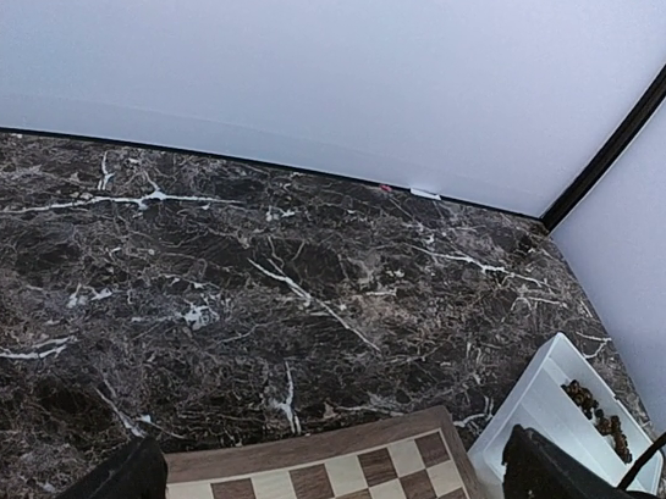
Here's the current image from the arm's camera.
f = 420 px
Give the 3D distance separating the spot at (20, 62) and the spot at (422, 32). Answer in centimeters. Approximately 52.0 centimetres.
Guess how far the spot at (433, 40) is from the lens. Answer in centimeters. Approximately 50.6 centimetres.
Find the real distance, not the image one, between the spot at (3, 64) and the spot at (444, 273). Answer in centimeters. Approximately 65.3 centimetres.
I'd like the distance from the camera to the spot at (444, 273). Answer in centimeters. Approximately 56.8 centimetres.
